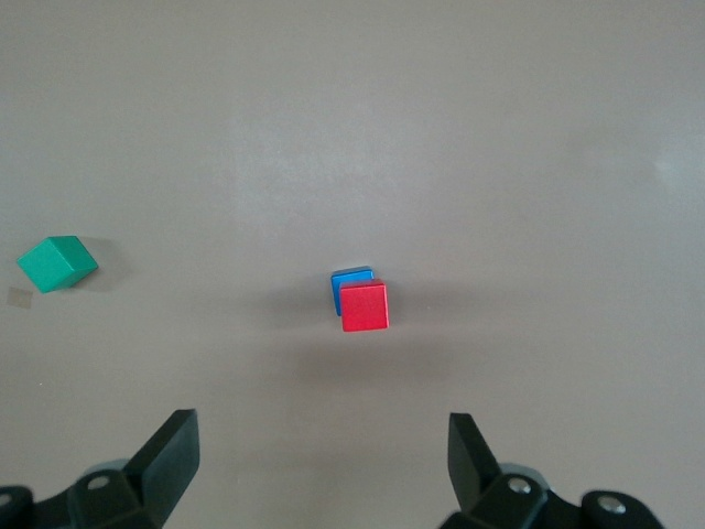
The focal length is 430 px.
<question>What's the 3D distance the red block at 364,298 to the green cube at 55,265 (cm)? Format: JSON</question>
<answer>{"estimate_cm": 36.1}</answer>
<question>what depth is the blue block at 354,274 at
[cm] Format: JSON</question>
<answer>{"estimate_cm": 50.6}</answer>
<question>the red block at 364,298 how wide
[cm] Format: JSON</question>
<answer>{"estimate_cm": 4.9}</answer>
